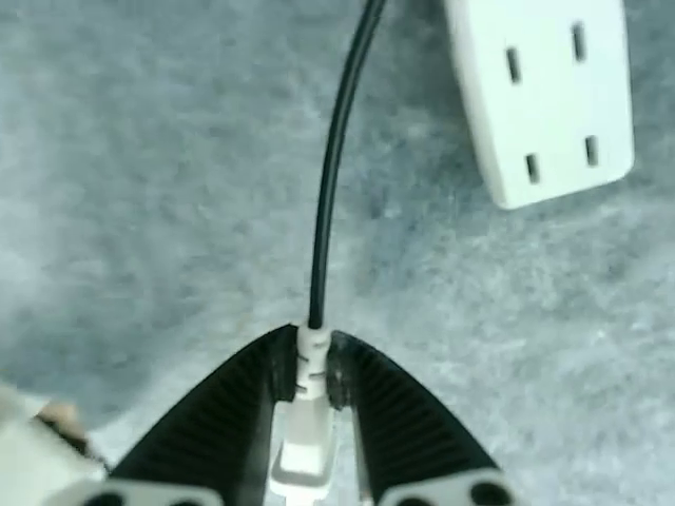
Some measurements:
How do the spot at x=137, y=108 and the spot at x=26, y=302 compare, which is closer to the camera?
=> the spot at x=137, y=108
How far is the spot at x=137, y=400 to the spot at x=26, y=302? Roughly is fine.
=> 2 inches
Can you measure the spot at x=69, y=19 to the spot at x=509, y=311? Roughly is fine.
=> 6 inches
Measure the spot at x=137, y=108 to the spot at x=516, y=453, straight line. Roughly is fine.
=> 7 inches
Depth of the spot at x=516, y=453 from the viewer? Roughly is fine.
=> 7 inches
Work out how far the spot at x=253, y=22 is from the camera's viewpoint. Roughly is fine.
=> 5 inches
